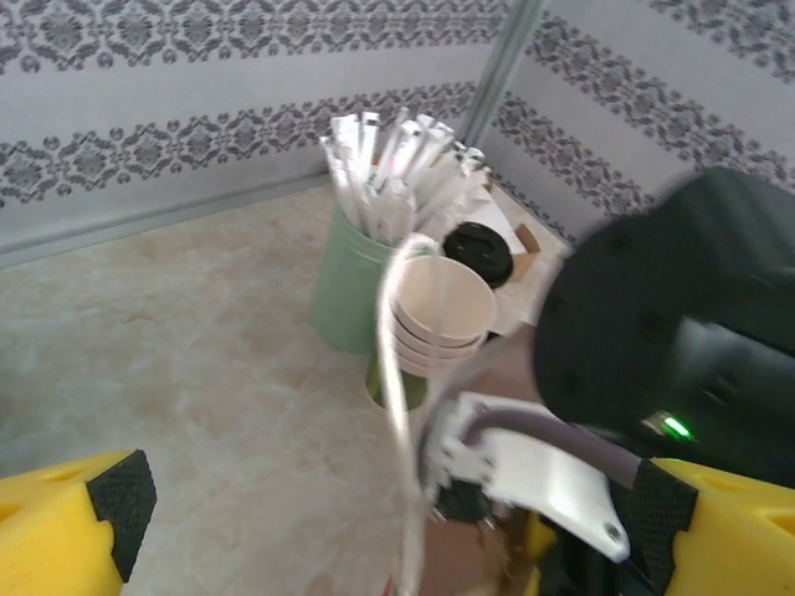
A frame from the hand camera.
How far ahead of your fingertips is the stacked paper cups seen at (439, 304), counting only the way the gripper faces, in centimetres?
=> 32
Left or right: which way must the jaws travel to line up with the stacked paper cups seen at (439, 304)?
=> right
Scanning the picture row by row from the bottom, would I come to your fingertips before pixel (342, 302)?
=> yes
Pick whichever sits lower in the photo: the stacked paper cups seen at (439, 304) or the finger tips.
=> the finger tips
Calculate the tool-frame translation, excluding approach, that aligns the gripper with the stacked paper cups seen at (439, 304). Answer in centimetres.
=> right by 4, down by 12
